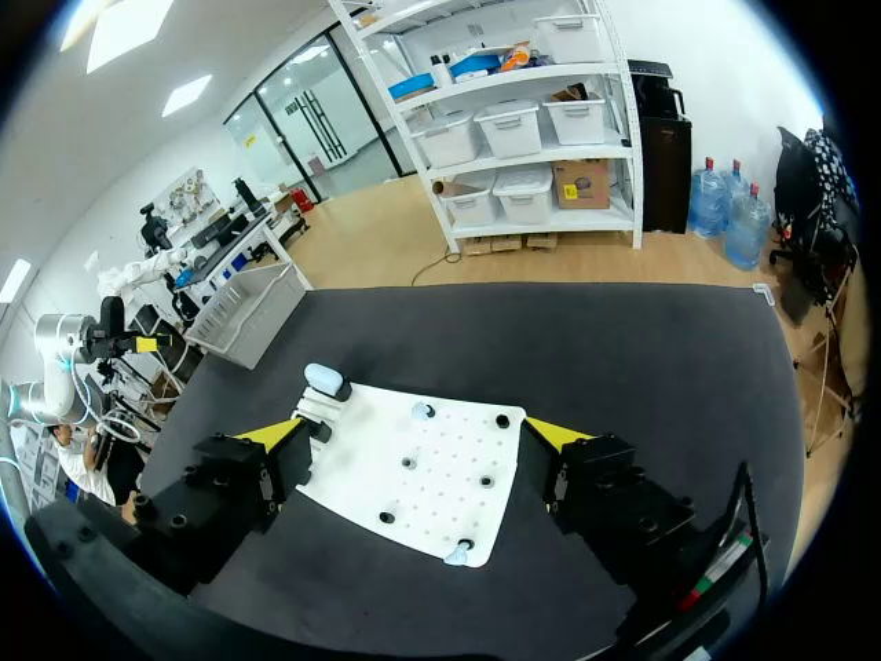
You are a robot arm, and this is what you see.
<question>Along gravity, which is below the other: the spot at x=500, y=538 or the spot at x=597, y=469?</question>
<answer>the spot at x=500, y=538</answer>
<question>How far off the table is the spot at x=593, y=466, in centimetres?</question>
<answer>19.3cm</answer>
